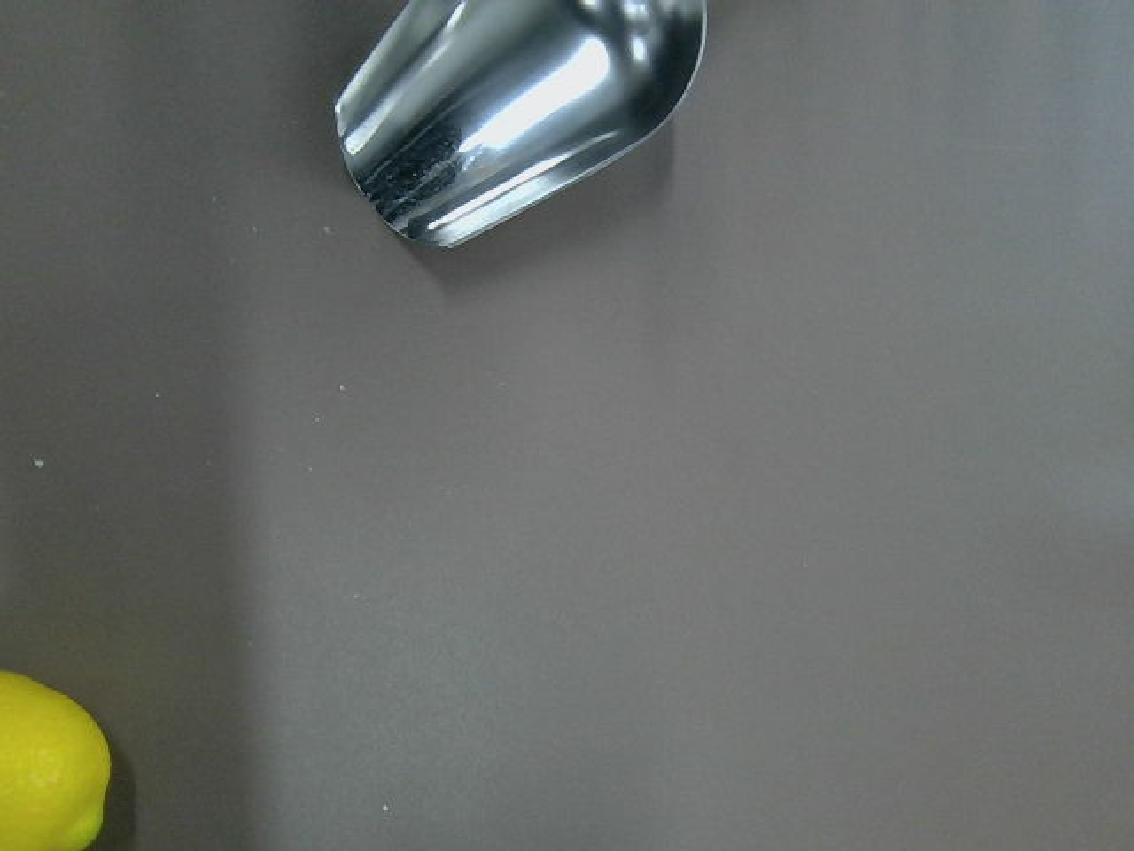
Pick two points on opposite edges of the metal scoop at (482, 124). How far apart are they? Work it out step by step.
Actual span ≈ 12.4 cm
Edge pixels: (335, 124), (661, 124)
Apparent span = 661 - 335 = 326 px
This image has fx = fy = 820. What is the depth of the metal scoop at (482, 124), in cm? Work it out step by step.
Depth = focal length × actual span / apparent span = 820 × 12.4 / 326 = 31.2 cm
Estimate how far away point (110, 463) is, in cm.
32.3
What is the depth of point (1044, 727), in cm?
40.1
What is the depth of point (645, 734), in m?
0.369
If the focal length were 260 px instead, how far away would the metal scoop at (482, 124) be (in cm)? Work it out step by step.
Depth = focal length × actual span / apparent span = 260 × 12.4 / 326 = 9.9 cm
